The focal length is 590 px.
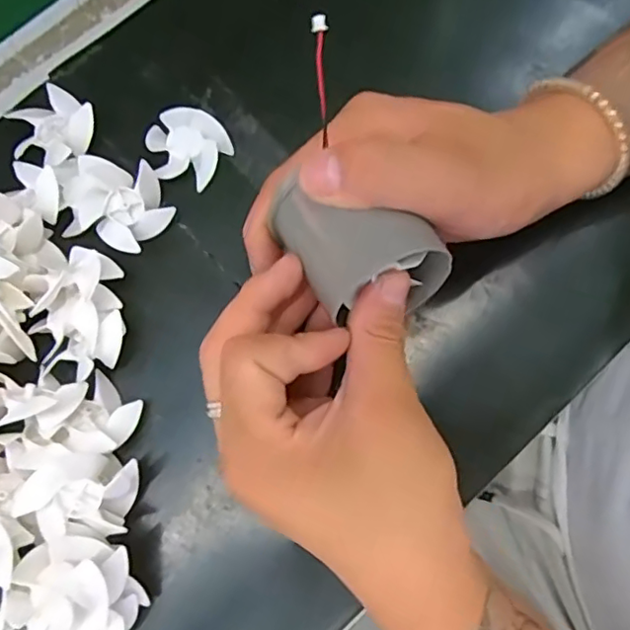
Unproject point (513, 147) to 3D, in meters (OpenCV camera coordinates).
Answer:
(0.074, -0.062, 0.218)

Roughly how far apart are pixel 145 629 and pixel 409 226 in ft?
0.677

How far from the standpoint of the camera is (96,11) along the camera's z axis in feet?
1.056

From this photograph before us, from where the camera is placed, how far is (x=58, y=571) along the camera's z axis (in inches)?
9.04

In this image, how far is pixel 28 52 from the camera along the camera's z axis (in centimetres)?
31.7

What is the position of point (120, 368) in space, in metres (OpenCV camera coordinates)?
(-0.093, 0.026, 0.282)

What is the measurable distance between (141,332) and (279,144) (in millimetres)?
120

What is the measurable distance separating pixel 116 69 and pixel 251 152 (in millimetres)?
85

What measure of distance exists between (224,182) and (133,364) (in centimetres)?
10.2

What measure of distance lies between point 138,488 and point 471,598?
148mm

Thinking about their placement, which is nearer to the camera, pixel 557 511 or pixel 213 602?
pixel 213 602

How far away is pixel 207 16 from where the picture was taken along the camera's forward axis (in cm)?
32.1

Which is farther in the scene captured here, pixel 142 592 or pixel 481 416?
pixel 481 416

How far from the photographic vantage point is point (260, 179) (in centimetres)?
30.2

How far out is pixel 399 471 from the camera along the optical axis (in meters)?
0.203

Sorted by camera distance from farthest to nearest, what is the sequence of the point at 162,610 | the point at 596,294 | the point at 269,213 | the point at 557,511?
the point at 557,511
the point at 596,294
the point at 162,610
the point at 269,213

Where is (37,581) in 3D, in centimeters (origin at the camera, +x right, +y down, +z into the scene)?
(-10.7, 10.3, 22.7)

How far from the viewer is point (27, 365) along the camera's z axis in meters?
0.262

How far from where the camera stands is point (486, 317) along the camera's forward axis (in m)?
0.288

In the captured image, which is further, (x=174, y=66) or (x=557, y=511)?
(x=557, y=511)

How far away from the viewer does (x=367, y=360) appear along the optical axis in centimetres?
21.3

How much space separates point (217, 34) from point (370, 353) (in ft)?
0.691

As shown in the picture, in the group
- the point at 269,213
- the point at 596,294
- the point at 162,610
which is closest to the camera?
the point at 269,213
